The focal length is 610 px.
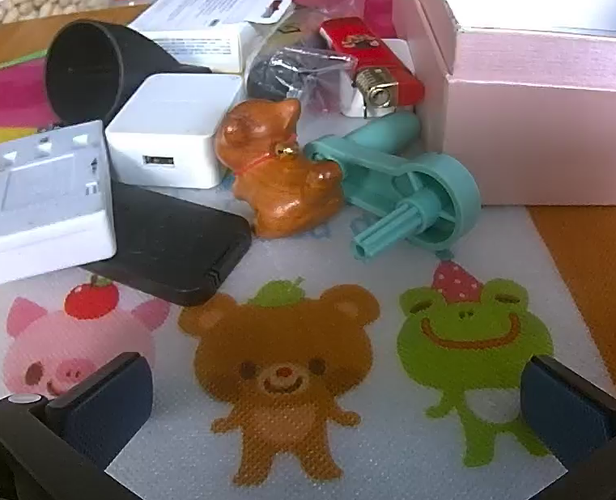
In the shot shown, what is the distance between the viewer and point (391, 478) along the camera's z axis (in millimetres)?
135

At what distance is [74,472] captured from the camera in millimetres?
75

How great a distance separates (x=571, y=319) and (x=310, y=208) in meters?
0.09

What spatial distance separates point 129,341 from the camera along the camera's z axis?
0.557 feet

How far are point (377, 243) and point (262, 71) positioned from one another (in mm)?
110

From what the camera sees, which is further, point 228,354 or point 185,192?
point 185,192

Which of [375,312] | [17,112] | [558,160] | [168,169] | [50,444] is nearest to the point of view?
[50,444]

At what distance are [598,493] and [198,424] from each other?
0.10 m

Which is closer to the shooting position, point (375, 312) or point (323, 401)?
point (323, 401)

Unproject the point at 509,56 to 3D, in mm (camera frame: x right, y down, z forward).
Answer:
(63, -61, 176)

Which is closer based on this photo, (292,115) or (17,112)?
(292,115)

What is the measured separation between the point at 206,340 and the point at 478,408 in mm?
77

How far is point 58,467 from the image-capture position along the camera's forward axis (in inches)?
2.97

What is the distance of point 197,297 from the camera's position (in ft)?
0.59

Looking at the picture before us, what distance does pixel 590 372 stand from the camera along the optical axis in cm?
15.5

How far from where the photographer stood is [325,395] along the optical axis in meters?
0.15

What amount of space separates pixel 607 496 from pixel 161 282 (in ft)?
0.47

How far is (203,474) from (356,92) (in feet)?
0.54

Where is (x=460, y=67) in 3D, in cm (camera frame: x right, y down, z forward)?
(4.8, -5.7, 18.0)

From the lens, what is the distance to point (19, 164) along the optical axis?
206 mm

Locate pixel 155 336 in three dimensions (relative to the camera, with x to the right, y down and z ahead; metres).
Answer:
(-0.044, 0.025, 0.171)

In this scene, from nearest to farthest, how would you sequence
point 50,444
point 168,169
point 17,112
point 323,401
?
point 50,444 → point 323,401 → point 168,169 → point 17,112

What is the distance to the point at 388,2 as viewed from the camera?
384 mm
